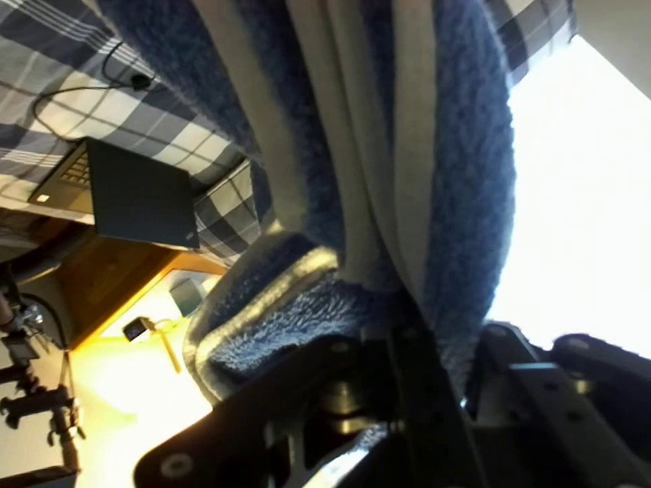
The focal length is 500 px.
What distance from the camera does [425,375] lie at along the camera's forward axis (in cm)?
10.0

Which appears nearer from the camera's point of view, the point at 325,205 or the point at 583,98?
the point at 325,205

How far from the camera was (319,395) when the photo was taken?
0.106m

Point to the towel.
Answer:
[369,135]

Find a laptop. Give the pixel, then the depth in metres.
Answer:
(138,193), 1.228 metres

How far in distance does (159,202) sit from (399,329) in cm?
124.5

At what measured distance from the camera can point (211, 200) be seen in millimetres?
1430

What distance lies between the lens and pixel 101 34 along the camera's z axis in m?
0.917

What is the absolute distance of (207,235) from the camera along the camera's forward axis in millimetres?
1445

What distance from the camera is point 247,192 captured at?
1390mm

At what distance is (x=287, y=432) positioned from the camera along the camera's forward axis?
9.7 cm

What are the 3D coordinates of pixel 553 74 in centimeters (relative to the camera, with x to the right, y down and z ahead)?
(73.1, -54.6, 158.5)

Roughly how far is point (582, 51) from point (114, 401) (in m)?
1.938

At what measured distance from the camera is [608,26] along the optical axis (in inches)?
62.19

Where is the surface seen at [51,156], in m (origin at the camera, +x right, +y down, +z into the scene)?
(-0.593, -0.191, 1.097)

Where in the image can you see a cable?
[76, 89]

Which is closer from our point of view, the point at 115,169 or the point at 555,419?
the point at 555,419

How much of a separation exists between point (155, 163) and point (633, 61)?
4.802 feet

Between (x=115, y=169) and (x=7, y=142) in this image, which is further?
(x=115, y=169)

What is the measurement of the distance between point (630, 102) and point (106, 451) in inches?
78.13
